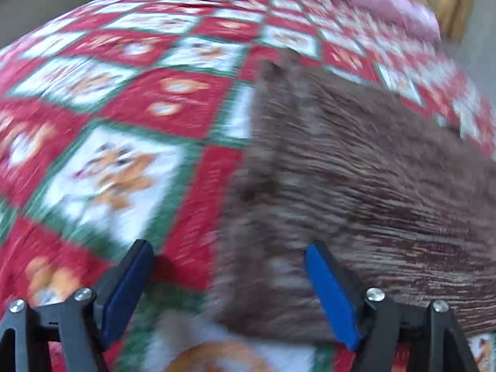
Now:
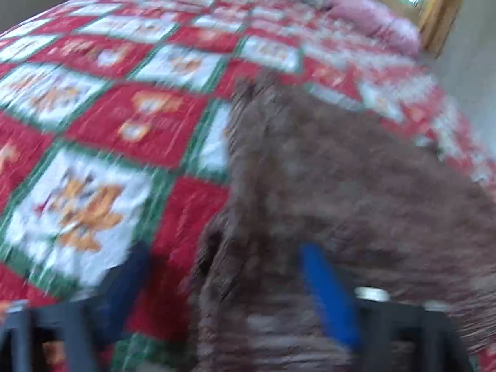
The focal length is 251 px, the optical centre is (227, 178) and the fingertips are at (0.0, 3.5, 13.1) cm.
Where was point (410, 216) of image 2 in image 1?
[427, 181]
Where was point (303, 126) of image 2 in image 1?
[322, 100]
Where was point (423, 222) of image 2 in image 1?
[440, 188]
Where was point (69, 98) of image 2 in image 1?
[102, 84]
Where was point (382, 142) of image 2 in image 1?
[400, 115]
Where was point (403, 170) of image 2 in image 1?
[422, 139]
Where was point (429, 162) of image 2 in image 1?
[449, 138]
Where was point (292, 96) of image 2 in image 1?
[311, 74]
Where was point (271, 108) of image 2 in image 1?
[291, 85]
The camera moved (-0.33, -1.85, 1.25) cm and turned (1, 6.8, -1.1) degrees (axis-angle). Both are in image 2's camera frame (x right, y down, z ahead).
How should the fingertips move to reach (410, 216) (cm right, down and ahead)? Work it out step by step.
Same point in image 1: (427, 181)
Lens distortion: too large to triangulate
Estimated depth ≈ 16.4 cm
Right of the camera ≈ 15.0 cm
Down from the camera ≈ 3.1 cm
Offset = (right, down, depth) − fingertips = (15.0, 3.1, 16.4) − (0.0, 3.5, 13.1) = (15.0, -0.4, 3.3) cm
Between the fingers? no
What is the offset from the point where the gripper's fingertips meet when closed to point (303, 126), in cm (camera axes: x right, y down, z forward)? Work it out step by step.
Same point in image 1: (322, 100)
Lens distortion: too large to triangulate
Estimated depth ≈ 19.0 cm
Right of the camera ≈ 6.1 cm
Down from the camera ≈ -4.2 cm
Offset = (right, down, depth) − fingertips = (6.1, -4.2, 19.0) − (0.0, 3.5, 13.1) = (6.1, -7.7, 5.9) cm
Between the fingers? no
